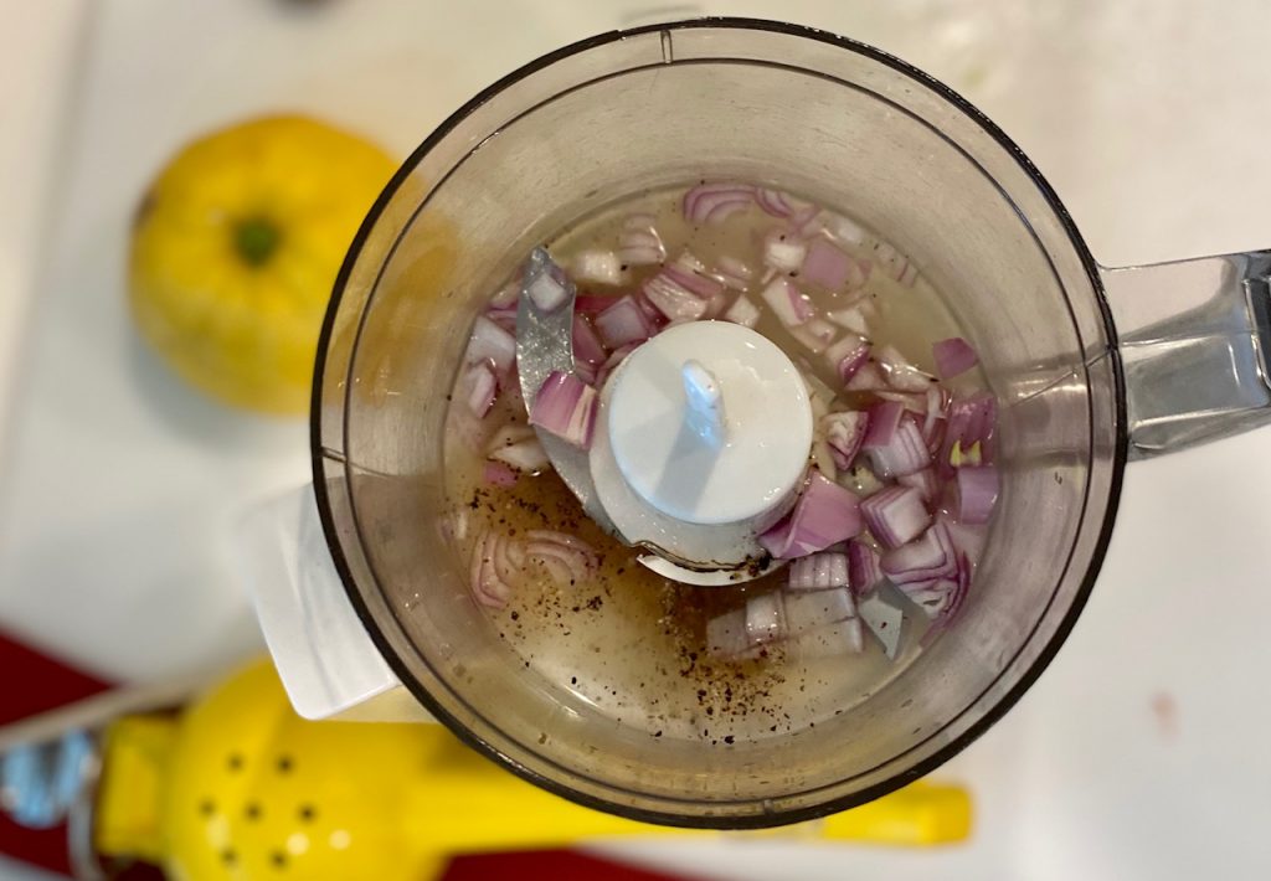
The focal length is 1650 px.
The depth of the clear liquid in bowl is 31.4 cm.
Along its longest axis, the chopped shallot piece at (x=814, y=520) measures 1.9 cm.
The clear liquid in bowl is roughly 10.5 cm across.
From the image, the width of the yellow lemon is estimated at 6.3 cm.
The chopped shallot piece at (x=814, y=520) appears at a camera distance of 30.5 cm.
